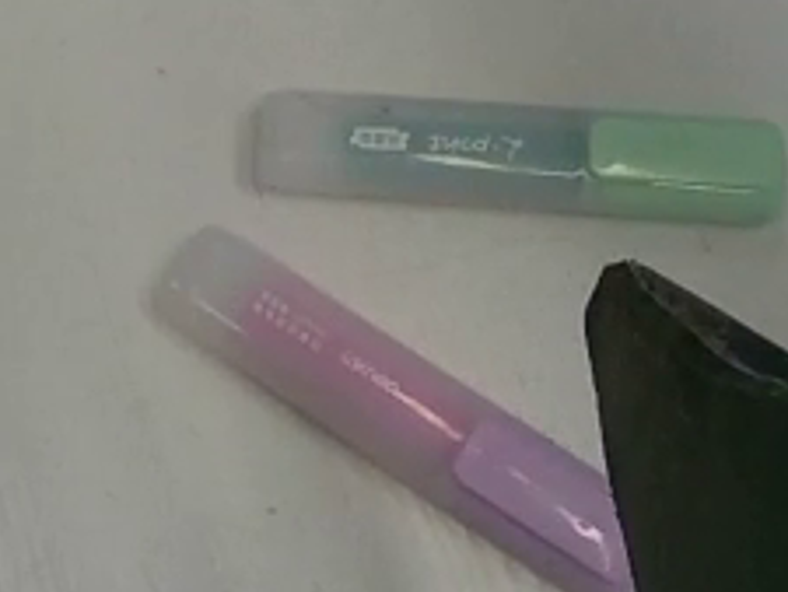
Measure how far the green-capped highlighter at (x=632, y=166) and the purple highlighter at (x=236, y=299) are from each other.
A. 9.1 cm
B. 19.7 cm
A
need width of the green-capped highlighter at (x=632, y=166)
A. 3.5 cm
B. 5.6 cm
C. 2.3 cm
C
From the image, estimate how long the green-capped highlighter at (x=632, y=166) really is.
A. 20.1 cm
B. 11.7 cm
B
